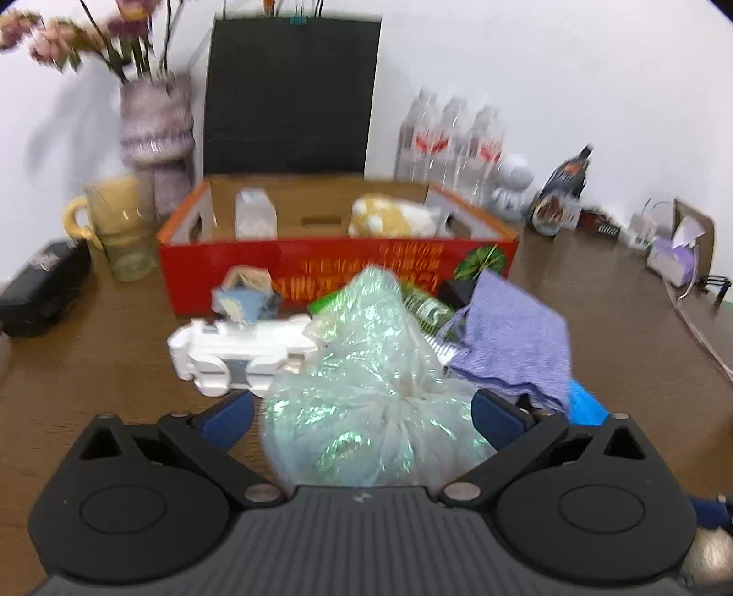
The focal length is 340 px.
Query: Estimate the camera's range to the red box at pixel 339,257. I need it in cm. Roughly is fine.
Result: 27cm
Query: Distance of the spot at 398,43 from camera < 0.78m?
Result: yes
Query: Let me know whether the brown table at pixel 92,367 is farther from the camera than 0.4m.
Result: no
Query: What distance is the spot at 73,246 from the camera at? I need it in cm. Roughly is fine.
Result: 28cm
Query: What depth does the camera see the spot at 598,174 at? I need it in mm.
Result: 682mm
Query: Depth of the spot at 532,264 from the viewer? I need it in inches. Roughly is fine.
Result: 18in
